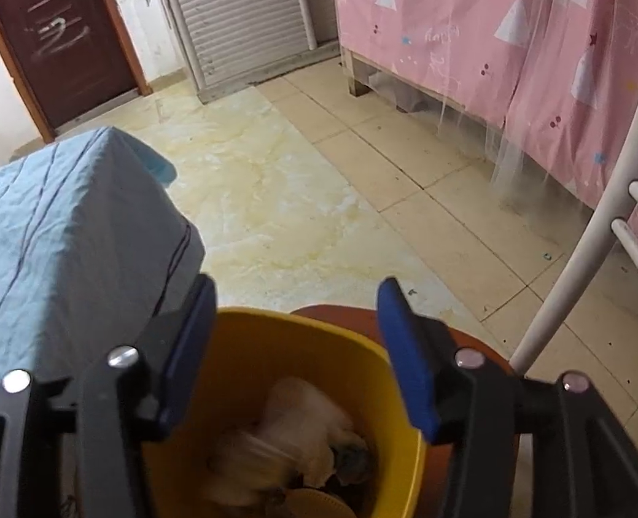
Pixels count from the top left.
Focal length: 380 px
depth to the point at column 529, row 365	42 cm
camera-nearest of the point at column 464, row 188 and the point at column 490, row 254	the point at column 490, row 254
measured depth of the point at column 271, row 51	193 cm
Euclidean the point at column 464, row 188–the point at column 490, row 254	29 cm
